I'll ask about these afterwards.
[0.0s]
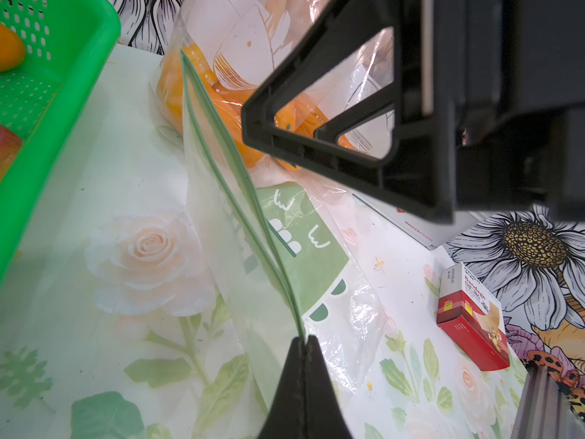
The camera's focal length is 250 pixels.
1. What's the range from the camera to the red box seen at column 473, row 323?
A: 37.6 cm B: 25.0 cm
A
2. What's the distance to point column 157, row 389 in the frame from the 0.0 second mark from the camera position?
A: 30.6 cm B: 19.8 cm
B
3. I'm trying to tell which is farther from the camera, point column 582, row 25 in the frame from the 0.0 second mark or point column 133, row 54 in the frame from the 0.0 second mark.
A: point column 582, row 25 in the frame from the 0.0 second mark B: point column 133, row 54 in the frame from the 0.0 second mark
B
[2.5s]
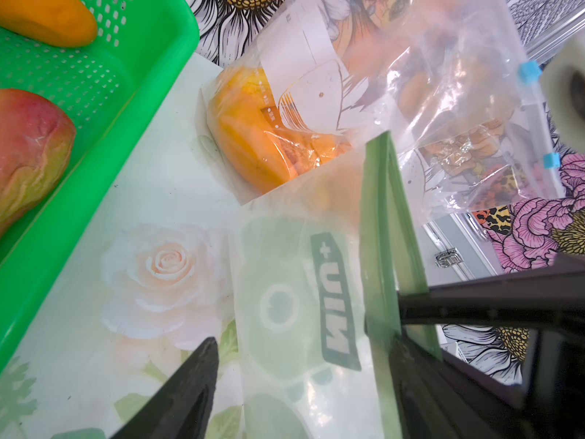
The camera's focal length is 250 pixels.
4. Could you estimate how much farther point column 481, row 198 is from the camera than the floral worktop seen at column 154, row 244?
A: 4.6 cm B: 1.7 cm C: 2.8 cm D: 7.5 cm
D
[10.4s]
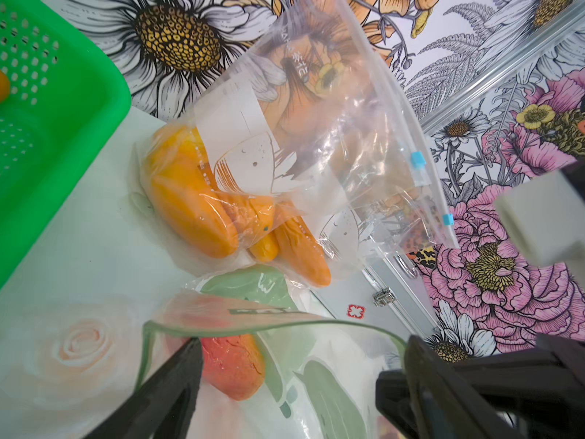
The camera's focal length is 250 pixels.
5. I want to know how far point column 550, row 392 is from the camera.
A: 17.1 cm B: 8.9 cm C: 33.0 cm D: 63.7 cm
B
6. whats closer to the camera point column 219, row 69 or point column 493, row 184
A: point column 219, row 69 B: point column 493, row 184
A
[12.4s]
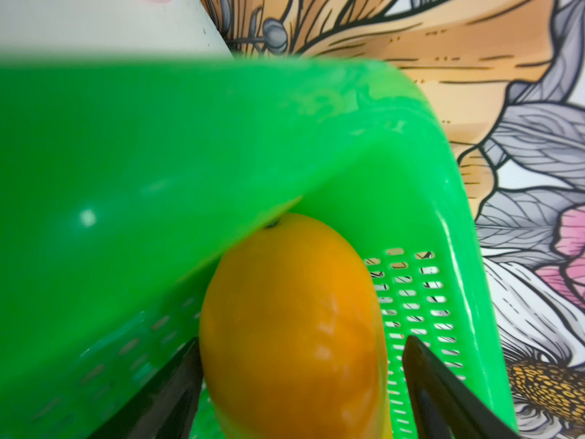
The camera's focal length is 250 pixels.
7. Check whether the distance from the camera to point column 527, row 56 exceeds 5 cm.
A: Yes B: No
A
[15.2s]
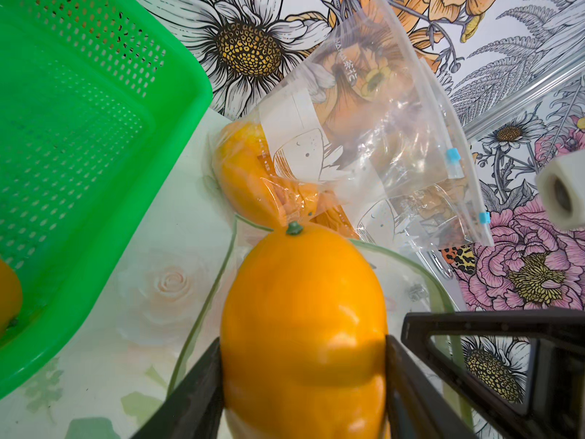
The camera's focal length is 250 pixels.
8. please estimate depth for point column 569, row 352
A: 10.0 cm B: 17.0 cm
A
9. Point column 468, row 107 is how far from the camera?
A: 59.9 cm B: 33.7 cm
A
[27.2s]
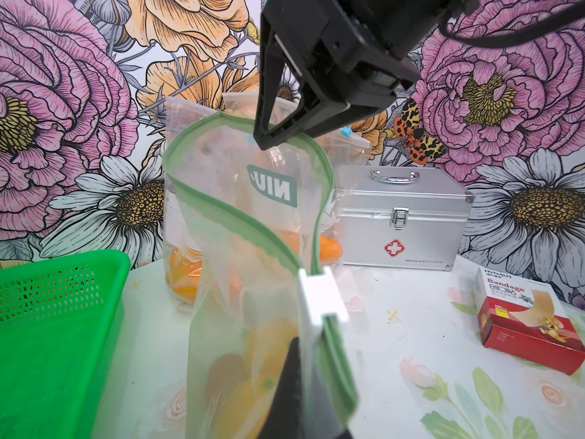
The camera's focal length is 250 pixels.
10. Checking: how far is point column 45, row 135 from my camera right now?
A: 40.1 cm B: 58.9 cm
A
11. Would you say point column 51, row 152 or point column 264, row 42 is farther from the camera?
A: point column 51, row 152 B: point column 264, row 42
A
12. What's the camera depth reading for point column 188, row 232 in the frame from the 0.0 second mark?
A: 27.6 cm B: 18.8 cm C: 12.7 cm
A
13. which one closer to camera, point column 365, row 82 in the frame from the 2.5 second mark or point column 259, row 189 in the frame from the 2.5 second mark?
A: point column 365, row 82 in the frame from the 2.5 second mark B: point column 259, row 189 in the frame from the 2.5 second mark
A
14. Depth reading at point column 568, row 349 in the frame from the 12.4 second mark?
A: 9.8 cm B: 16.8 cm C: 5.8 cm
B
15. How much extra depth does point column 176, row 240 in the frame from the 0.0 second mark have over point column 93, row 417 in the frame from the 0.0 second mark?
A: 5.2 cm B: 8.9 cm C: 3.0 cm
B
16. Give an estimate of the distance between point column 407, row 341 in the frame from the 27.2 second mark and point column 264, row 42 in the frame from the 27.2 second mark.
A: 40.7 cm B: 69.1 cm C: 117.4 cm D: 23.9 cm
A
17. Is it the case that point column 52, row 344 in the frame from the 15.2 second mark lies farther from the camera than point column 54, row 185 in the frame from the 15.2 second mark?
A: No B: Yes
A
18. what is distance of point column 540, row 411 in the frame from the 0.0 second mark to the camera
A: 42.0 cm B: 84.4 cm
A
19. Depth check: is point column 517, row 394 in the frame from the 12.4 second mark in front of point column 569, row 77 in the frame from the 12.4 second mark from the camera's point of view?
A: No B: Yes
A
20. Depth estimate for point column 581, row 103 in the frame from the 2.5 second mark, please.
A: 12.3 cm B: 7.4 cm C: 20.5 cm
B
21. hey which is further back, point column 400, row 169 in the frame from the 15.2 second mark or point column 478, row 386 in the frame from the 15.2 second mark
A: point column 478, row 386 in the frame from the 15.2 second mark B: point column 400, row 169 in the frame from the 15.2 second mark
B
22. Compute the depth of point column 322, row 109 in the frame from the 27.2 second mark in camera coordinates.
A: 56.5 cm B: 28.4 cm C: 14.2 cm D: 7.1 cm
C
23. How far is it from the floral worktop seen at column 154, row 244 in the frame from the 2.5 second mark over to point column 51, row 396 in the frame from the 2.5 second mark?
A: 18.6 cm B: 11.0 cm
B
